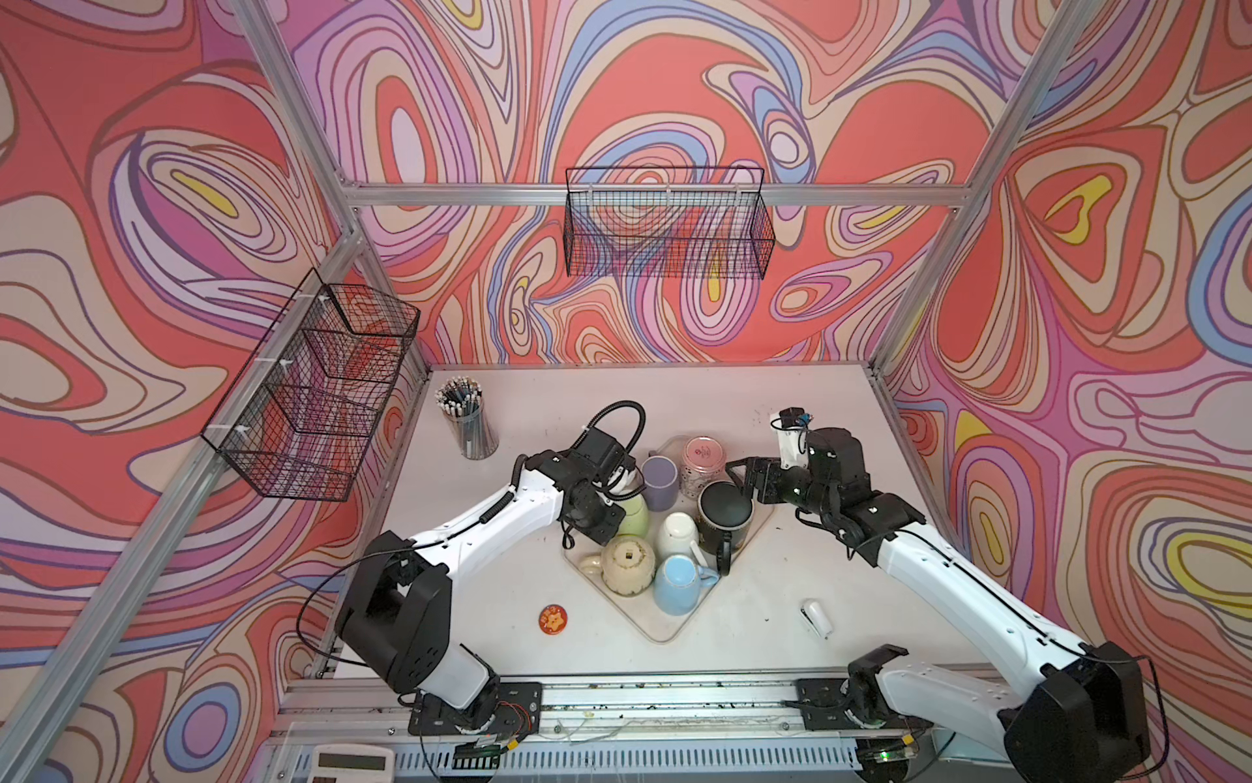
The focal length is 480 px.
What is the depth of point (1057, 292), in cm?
74.5
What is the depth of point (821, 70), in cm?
79.1
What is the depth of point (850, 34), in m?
0.751
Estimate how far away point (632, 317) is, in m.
1.168
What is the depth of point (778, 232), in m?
0.999
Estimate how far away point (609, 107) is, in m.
0.824
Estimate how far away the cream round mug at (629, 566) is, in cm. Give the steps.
Edge pixels: (629, 535), (629, 596)
True span ≈ 10.1 cm
Span in pixels = 596 − 535 = 61 px
Distance = focal length × true span ÷ span in pixels = 480 × 10.1 ÷ 61 = 79.5 cm
